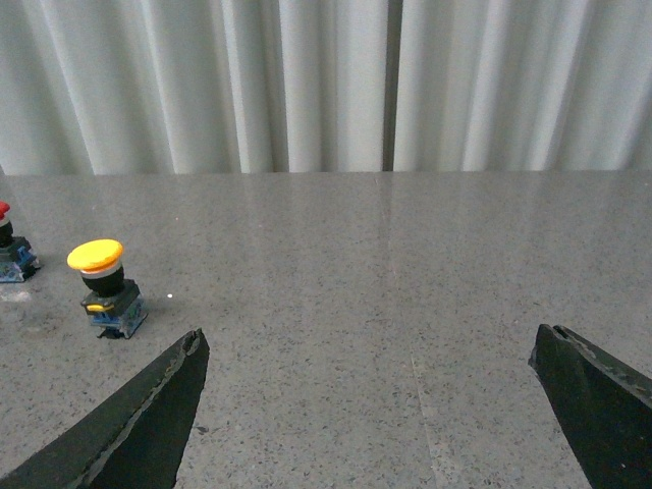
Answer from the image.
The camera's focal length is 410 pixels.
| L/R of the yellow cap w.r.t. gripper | left |
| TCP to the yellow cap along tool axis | 19 cm |
